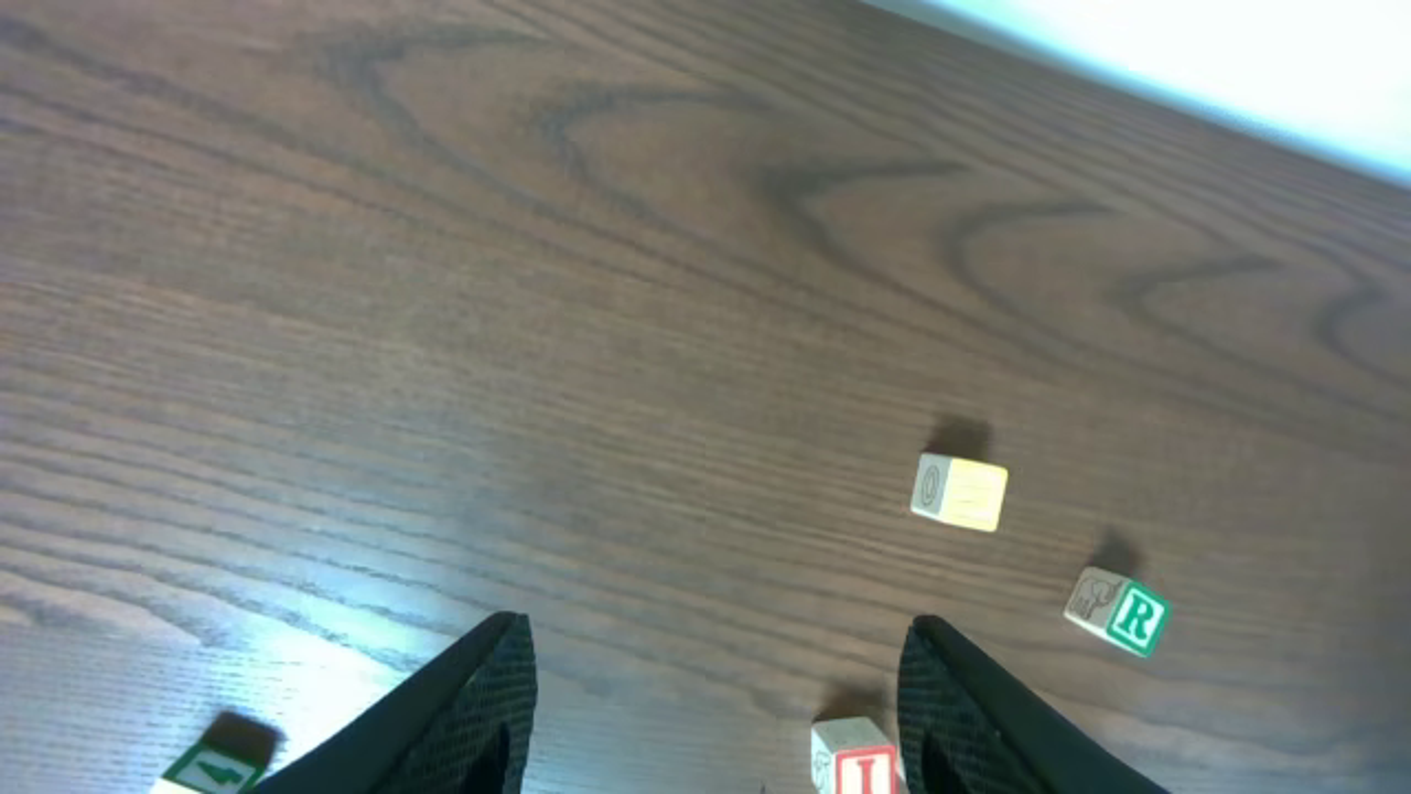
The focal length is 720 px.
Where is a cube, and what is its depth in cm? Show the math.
Position in the image: (957, 495)
Edges: (916, 484), (1001, 500)
Size in pixels = √((1001 − 916)² + (500 − 484)²) = 86 px
Actual size ≈ 3.9 cm
Distance from the camera = focal length × actual size ÷ size in pixels = 720 × 3.9 ÷ 86 = 32.7 cm
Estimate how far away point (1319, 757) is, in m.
0.41
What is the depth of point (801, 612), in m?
0.35
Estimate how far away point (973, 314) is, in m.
0.37
